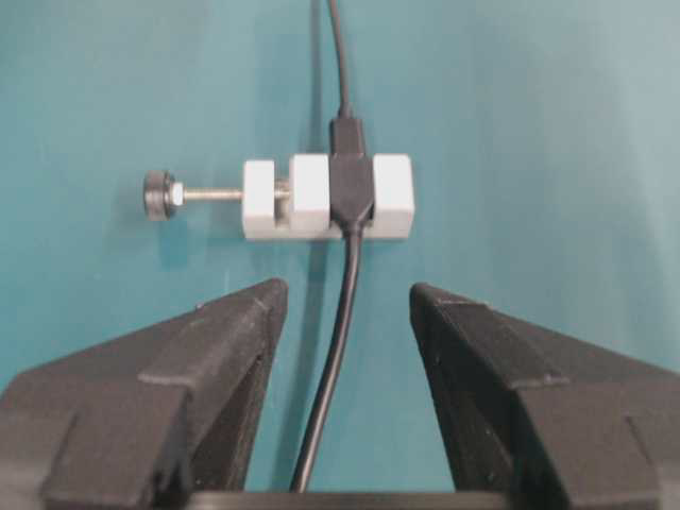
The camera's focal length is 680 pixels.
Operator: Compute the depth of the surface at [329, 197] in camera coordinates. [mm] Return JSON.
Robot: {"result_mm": 240}
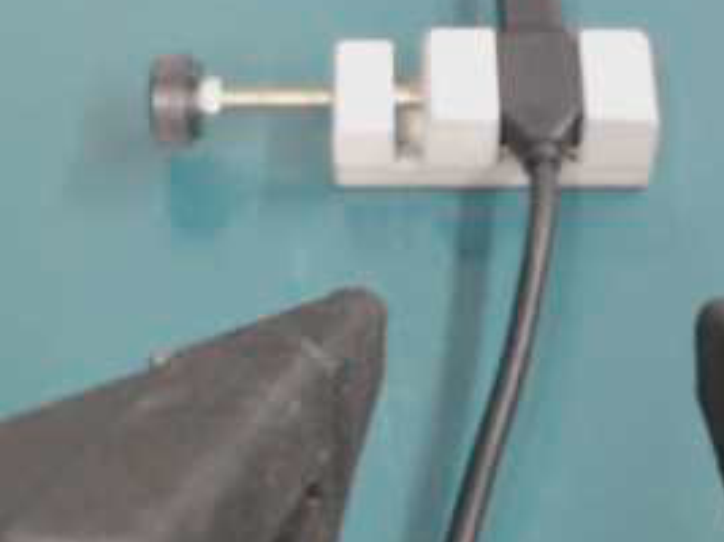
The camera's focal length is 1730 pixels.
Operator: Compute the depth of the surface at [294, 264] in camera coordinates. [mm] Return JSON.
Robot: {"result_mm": 334}
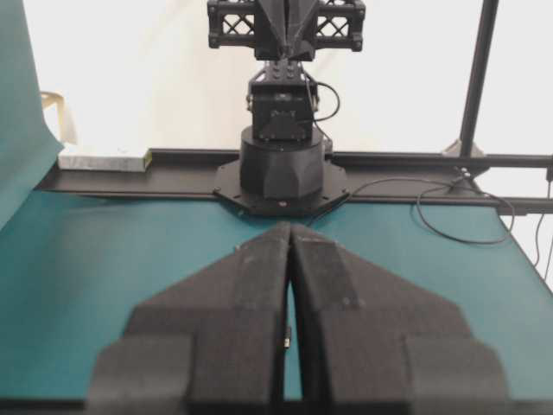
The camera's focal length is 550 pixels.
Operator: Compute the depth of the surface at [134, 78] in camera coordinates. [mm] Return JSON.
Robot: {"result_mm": 1162}
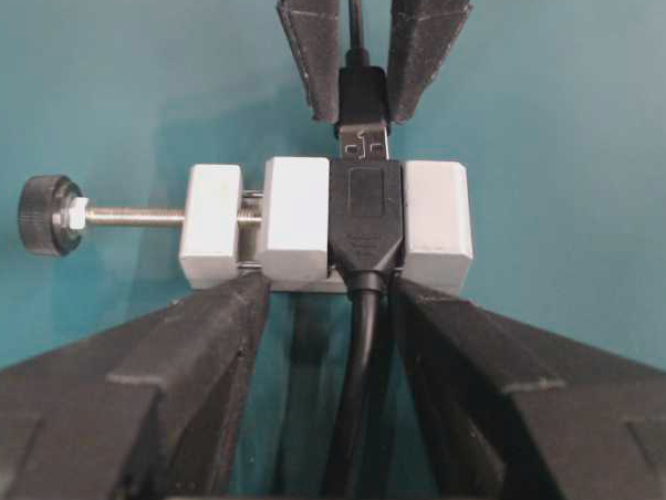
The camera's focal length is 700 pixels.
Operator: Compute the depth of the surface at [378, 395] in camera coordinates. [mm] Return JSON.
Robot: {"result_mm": 154}
